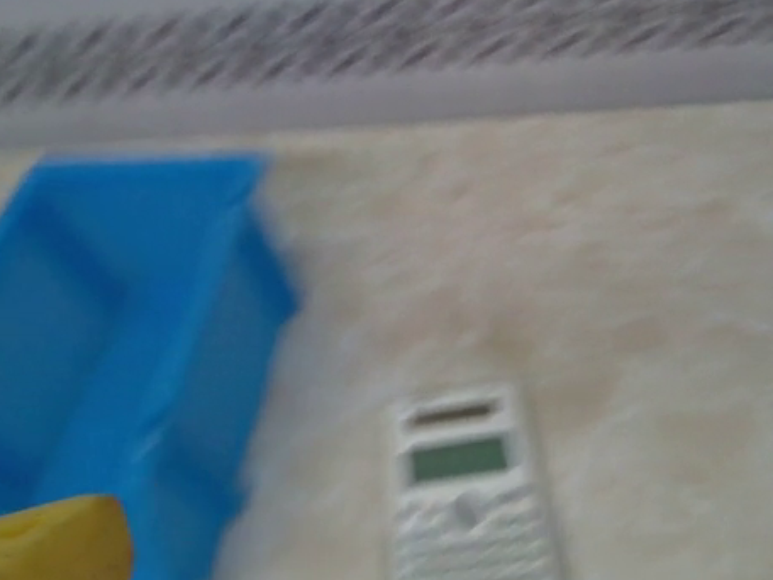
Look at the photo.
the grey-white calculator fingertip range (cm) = 26
